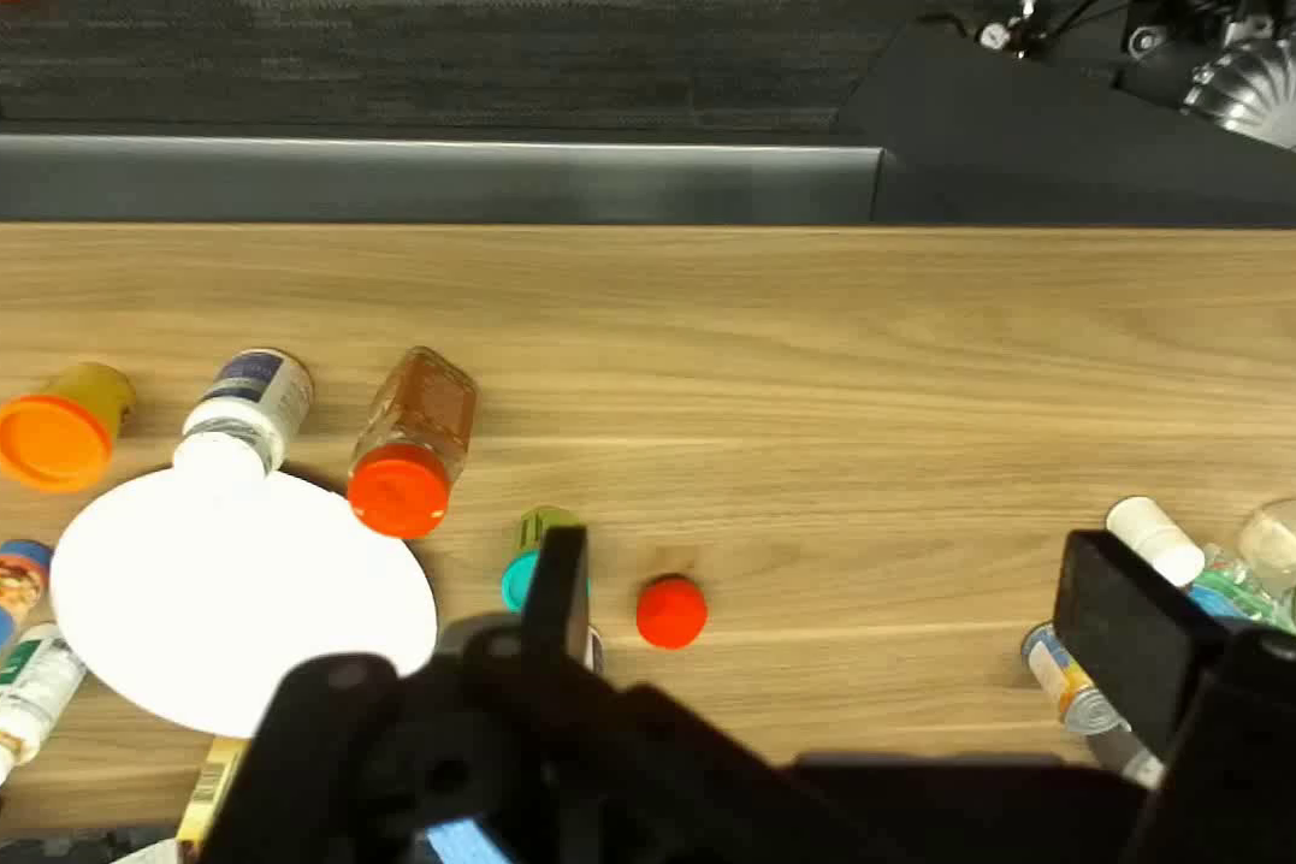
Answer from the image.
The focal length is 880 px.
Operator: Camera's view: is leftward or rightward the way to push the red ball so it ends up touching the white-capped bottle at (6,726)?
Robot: leftward
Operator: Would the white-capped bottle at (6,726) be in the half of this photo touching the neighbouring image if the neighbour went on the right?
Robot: no
